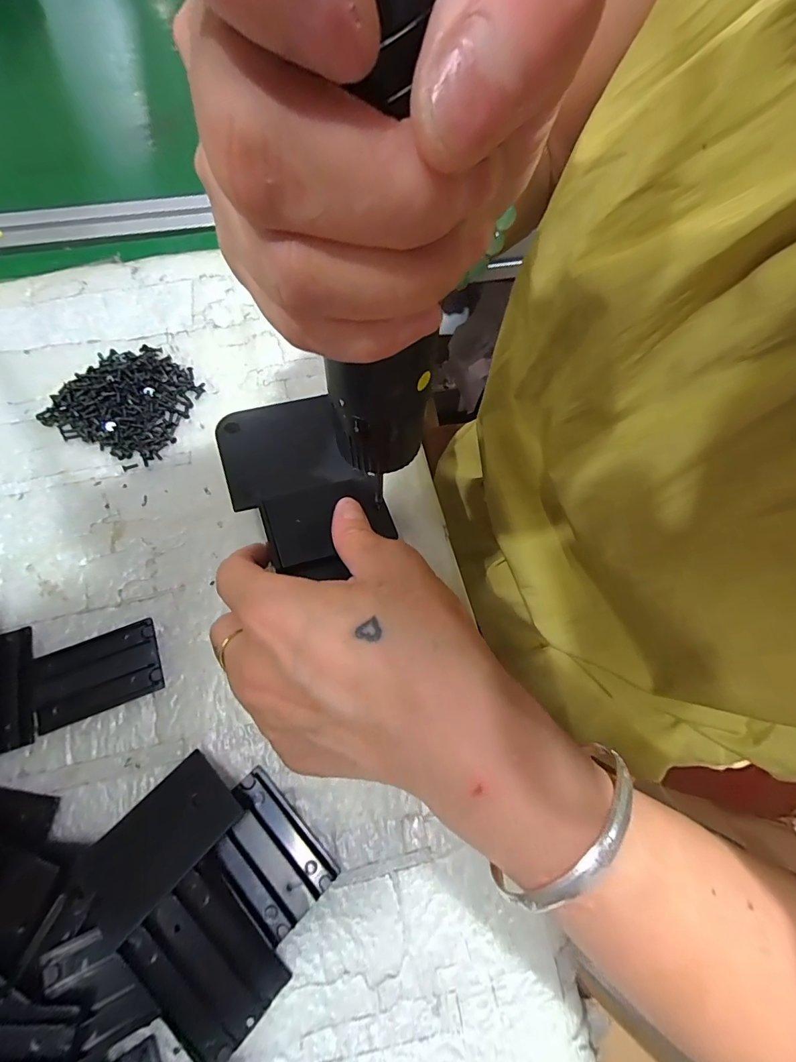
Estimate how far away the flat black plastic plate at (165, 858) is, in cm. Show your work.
Opposite edges: (221, 779), (85, 924)
Real size ≈ 7.9 cm
Apparent size = √((221 - 85)² + (924 - 779)²) = 199 px
Focal length ≈ 430 px
Distance from the camera = focal length × real size / apparent size = 430 × 7.9 / 199 = 17.1 cm
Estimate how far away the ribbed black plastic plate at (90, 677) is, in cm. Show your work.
Opposite edges: (33, 699), (159, 653)
Real size ≈ 6.3 cm
Apparent size = √((159 - 33)² + (699 - 653)²) = 134 px
Distance from the camera = focal length × real size / apparent size = 430 × 6.3 / 134 = 20.2 cm
